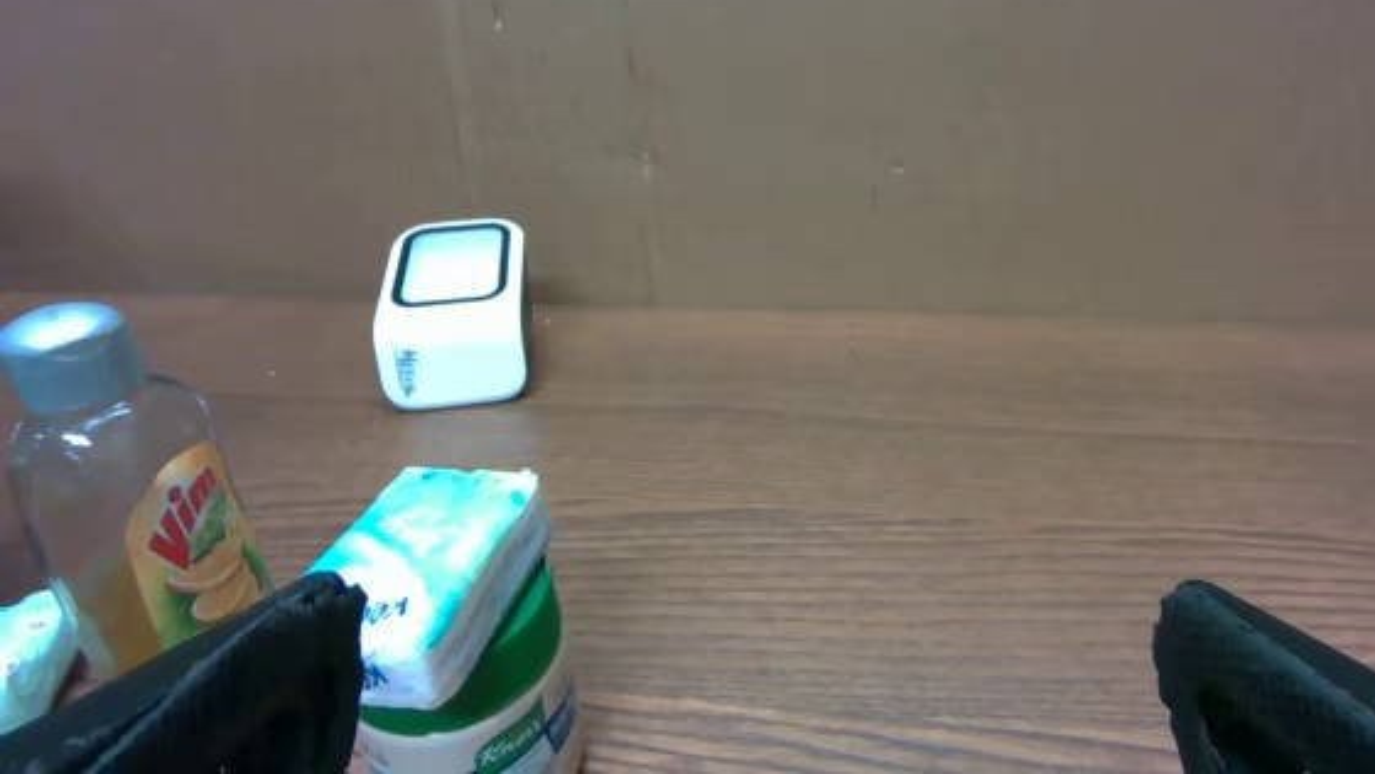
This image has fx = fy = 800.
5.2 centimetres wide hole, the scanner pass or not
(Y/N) N
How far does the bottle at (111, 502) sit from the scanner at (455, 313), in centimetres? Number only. 25
